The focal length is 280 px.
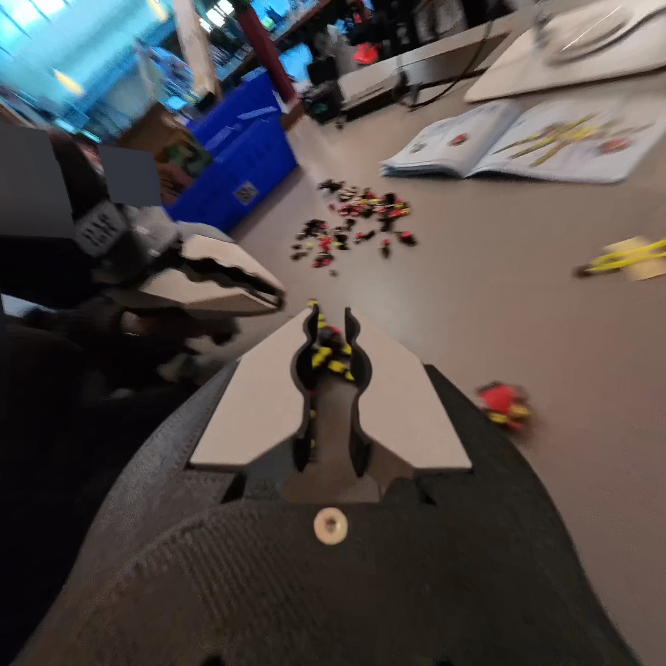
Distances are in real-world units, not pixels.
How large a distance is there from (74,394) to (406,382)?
11.14 inches

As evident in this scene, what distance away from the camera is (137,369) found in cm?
32.3

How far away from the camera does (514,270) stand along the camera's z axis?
0.221 m

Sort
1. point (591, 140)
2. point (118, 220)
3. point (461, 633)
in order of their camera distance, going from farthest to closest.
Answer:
point (591, 140)
point (118, 220)
point (461, 633)

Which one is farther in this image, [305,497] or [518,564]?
[305,497]

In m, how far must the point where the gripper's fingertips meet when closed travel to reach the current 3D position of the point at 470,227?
0.195

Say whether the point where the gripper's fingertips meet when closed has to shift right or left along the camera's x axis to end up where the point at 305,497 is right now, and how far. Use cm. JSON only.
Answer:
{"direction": "left", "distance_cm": 2.0}

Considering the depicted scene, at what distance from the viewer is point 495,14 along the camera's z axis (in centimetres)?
145.2

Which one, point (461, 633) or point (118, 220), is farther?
point (118, 220)

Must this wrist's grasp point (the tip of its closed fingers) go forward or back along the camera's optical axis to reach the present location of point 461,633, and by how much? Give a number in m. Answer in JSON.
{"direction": "back", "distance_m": 0.114}

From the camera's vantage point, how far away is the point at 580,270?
192 millimetres

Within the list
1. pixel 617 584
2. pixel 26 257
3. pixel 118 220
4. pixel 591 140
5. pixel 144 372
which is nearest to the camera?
pixel 617 584

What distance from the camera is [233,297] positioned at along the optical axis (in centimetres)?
18.7

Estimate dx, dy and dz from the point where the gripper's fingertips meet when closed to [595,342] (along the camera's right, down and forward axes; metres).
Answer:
(0.160, 0.020, 0.017)

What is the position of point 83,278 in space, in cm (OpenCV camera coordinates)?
(-72.6, -15.9, 81.2)

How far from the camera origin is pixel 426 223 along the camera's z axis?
11.81 inches

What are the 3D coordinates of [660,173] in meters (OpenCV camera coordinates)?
(0.239, -0.117, 0.204)

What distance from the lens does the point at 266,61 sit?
82.4cm

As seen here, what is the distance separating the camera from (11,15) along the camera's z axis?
3.749 meters

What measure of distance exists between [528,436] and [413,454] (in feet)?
0.451

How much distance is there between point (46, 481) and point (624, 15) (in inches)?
26.34

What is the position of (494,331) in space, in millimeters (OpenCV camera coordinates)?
(118, -1, 203)

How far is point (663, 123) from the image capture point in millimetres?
224

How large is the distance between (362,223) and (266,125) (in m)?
0.340

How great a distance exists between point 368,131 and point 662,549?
23.91 inches

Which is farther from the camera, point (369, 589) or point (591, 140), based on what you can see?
point (591, 140)

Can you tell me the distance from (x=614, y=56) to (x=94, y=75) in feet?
21.770
